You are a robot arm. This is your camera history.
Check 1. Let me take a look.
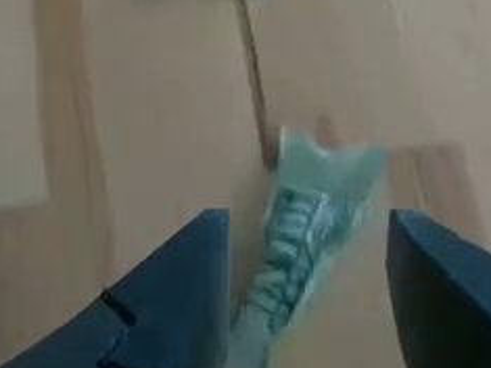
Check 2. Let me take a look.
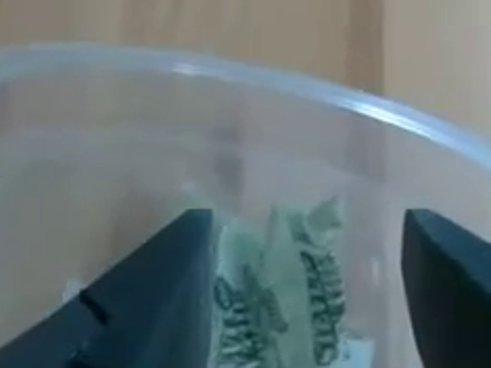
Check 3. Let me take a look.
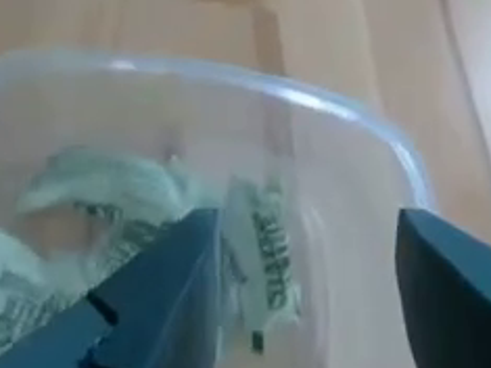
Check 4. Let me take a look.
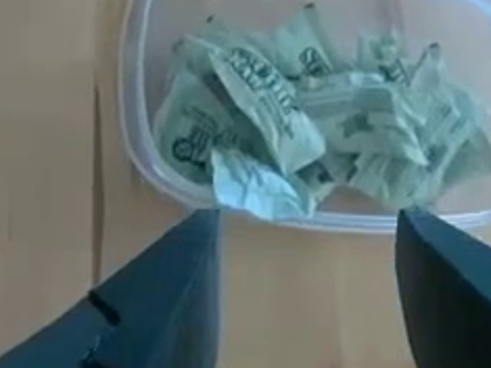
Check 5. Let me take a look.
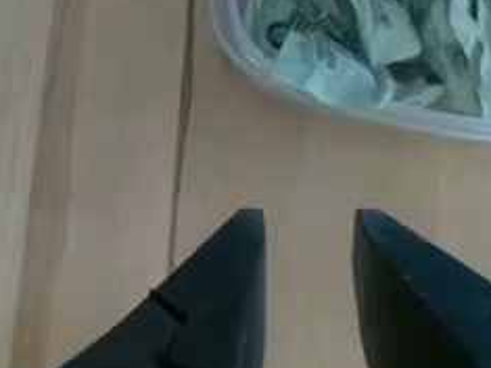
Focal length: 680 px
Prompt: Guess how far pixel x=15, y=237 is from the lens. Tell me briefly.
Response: Roughly 21 cm.

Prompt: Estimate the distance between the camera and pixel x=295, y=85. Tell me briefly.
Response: About 17 cm.

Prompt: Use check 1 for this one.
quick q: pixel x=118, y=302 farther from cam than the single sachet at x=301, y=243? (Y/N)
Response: N

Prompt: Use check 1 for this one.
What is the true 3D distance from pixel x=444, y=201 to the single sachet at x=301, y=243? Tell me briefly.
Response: Close to 3 cm.

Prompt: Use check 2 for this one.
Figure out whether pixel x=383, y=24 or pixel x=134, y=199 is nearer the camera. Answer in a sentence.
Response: Pixel x=134, y=199 is closer to the camera.

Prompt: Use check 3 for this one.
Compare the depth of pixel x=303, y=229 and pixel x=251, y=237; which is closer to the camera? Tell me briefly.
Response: Looks like pixel x=251, y=237.

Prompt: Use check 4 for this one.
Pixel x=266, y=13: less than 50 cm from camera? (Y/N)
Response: Y

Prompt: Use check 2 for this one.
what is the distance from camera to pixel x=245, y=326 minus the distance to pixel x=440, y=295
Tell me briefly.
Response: Around 7 cm, I think.

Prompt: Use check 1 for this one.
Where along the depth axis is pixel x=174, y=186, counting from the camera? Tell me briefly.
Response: Looks like 14 cm.

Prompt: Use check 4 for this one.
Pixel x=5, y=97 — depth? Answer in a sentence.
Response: I'd say 24 cm.

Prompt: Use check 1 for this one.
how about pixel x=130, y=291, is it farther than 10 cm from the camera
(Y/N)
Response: N

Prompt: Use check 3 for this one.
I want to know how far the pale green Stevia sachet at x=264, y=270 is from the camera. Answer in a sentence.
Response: The depth is 20 cm.

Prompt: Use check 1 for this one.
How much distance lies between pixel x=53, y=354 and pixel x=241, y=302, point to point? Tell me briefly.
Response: Looks like 7 cm.

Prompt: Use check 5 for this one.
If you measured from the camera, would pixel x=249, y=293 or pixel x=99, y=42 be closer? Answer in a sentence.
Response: Pixel x=249, y=293 is the nearer one.

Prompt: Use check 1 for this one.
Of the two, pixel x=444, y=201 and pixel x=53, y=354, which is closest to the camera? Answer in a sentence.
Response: Pixel x=53, y=354 is the nearer one.

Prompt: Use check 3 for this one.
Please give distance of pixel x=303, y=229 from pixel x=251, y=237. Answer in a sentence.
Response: That's roughly 5 cm.

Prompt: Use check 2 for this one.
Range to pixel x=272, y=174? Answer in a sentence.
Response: It's roughly 19 cm from the lens.

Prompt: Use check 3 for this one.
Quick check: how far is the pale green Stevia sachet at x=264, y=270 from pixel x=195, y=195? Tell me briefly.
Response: Just about 4 cm.

